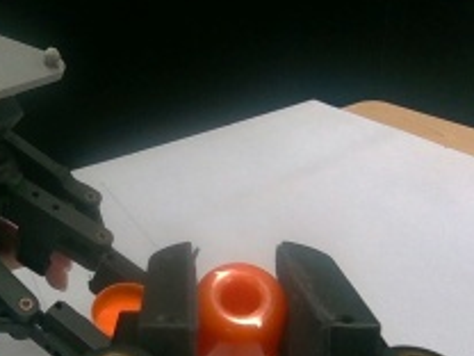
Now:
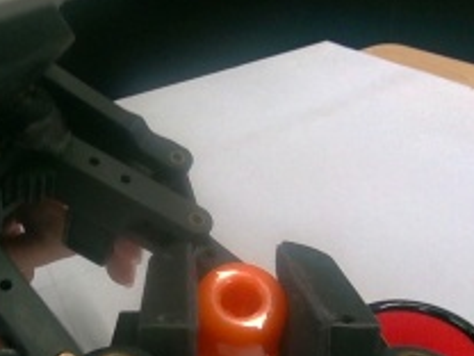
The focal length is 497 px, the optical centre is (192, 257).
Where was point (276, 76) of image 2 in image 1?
[265, 134]
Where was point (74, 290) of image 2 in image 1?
hidden
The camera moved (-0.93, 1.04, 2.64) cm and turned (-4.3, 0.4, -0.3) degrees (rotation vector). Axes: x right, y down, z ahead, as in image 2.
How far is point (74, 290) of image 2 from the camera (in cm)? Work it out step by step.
Match in image 1: hidden, so can't triangulate
Estimated depth ≈ 27.7 cm
